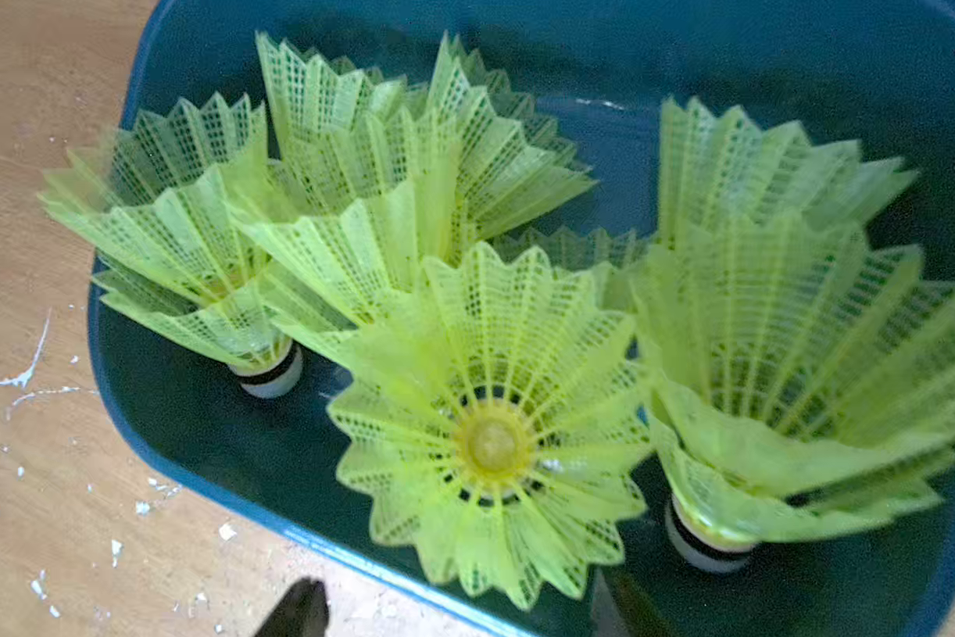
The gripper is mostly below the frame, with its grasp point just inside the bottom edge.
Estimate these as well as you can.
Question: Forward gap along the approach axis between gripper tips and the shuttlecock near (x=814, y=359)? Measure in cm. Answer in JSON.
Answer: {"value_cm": 4.2}

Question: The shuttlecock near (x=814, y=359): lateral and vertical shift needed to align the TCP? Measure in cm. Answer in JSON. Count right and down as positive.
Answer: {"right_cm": 8.6, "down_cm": -2.4}

